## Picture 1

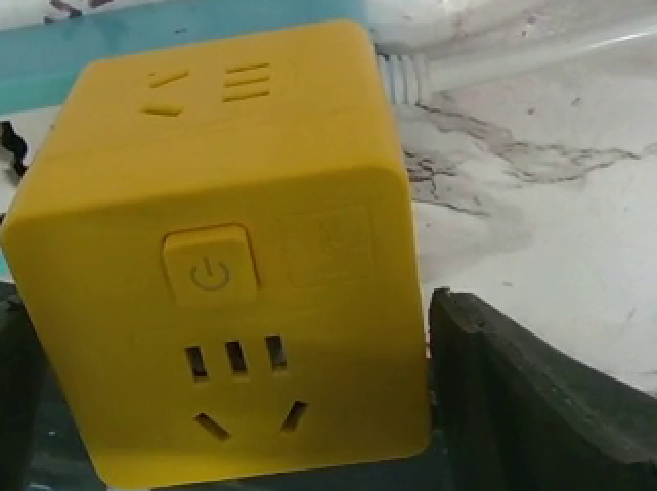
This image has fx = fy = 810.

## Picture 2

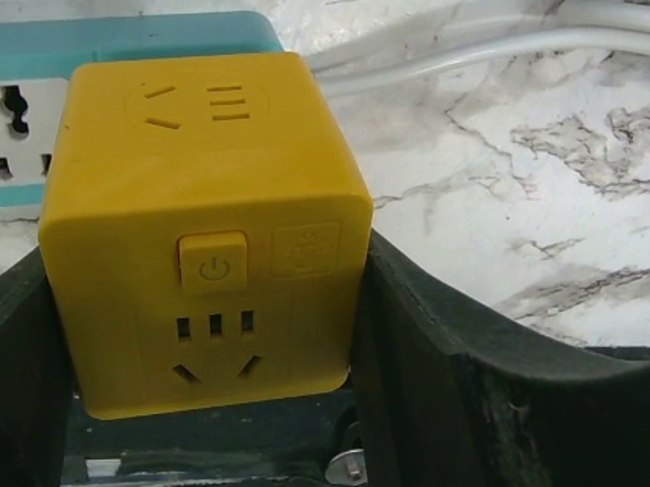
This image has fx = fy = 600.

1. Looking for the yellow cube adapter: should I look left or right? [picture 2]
left
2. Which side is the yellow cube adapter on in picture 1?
left
